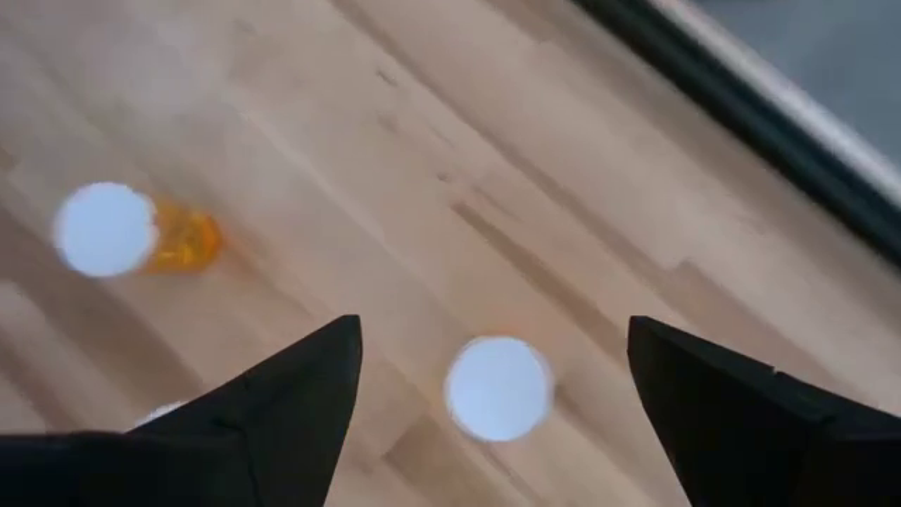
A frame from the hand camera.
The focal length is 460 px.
Input: Could you work out how far sideways the hand needs to shift to line up with the white cap @ (104, 230)?
A: 18.0 centimetres left
B: 18.0 centimetres right
Output: A
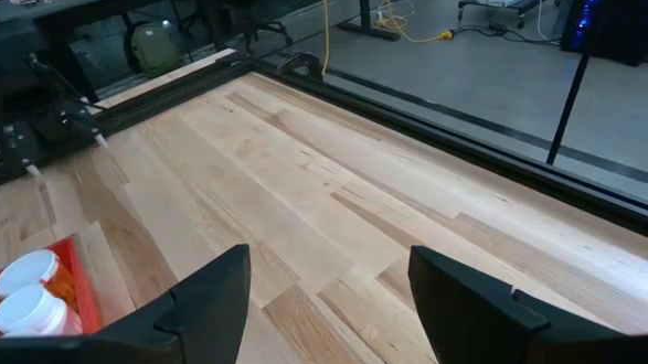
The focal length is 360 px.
Input: Could you work out how far sideways the hand needs to shift to line up with the red basket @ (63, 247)?
A: 22.7 centimetres right
B: 22.7 centimetres left
Output: B
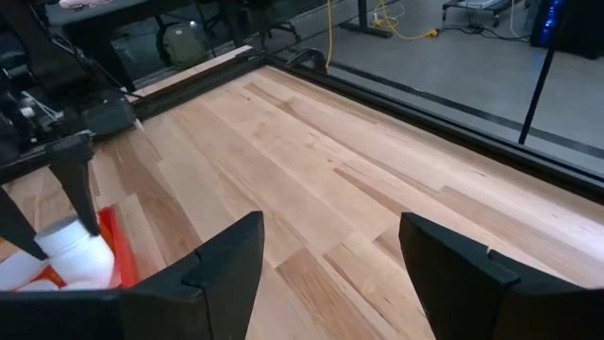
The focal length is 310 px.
Input: Could you work out how far sideways the hand needs to shift to line up with the white cap @ (66, 231)?
A: 20.6 centimetres left
B: 20.6 centimetres right
Output: A
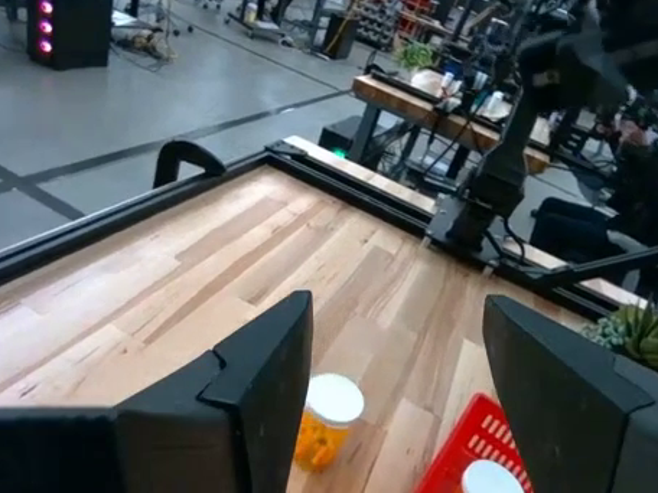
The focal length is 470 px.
Input: Could you work out how far sideways the hand needs to shift to line up with the white cap @ (335, 401)?
A: 3.1 centimetres right
B: 3.1 centimetres left
Output: B
